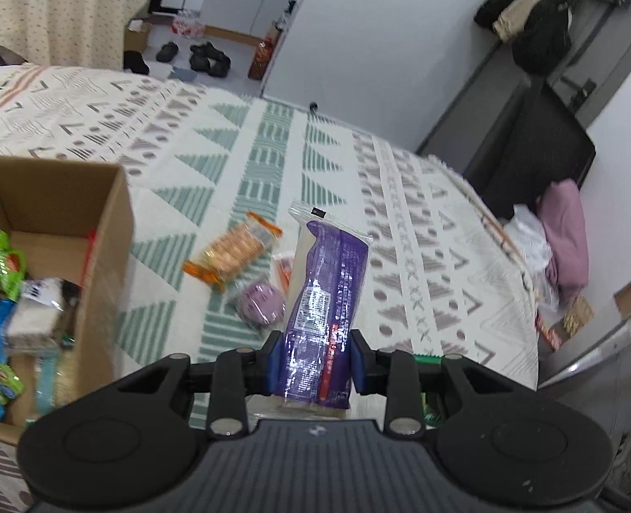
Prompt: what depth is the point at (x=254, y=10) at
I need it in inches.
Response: around 72.7 inches

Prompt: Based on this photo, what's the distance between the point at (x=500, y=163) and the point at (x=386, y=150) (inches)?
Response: around 11.3 inches

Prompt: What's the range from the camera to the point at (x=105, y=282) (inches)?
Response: around 6.6 inches

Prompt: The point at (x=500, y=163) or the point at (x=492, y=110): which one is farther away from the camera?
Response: the point at (x=492, y=110)

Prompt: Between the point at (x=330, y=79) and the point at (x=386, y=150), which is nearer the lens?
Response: the point at (x=386, y=150)

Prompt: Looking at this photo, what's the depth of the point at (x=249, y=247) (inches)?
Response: around 11.7 inches

